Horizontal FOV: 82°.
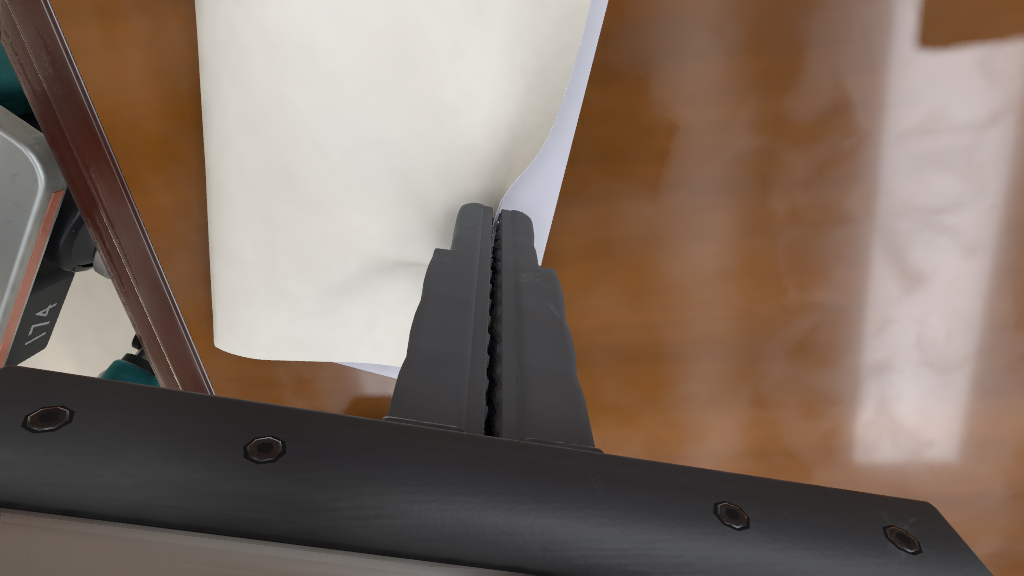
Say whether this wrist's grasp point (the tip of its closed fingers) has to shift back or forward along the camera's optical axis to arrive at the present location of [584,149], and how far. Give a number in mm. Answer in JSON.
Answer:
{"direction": "forward", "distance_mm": 26}

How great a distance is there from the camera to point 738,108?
0.720 feet

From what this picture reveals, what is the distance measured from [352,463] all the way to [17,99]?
620 millimetres

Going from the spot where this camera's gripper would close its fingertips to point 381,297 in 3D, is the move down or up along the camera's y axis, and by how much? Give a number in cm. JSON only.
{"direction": "down", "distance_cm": 2.1}

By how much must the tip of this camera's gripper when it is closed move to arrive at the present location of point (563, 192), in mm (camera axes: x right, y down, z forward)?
(29, -22, 35)

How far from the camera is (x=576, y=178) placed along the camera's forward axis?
23.9 centimetres

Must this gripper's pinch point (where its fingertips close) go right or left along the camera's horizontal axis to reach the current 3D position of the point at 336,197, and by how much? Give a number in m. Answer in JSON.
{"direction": "left", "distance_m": 0.056}

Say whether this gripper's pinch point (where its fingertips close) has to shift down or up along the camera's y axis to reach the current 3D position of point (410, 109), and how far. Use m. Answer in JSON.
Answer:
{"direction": "up", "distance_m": 0.043}

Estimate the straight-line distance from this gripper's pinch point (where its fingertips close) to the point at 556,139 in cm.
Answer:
5.5

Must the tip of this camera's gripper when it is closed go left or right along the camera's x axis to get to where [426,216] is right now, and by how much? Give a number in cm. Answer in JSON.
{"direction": "left", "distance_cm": 2.3}

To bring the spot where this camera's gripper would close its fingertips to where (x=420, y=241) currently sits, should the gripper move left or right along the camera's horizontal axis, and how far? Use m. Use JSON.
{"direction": "left", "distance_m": 0.026}

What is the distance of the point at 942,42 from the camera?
202 mm

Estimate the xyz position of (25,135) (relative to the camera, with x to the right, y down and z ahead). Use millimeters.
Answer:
(-356, -112, 430)

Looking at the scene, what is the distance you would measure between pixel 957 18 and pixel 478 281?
0.189 m

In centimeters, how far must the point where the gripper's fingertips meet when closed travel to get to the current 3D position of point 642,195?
7.1

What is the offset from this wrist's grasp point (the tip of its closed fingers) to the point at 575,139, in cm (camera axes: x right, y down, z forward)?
(3.3, -4.1, 2.5)

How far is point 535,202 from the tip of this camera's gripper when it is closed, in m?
0.046

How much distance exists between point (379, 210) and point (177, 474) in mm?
156

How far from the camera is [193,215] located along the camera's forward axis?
0.271 m

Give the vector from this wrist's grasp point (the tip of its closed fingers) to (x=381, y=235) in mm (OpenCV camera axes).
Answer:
(-40, -2, 7)
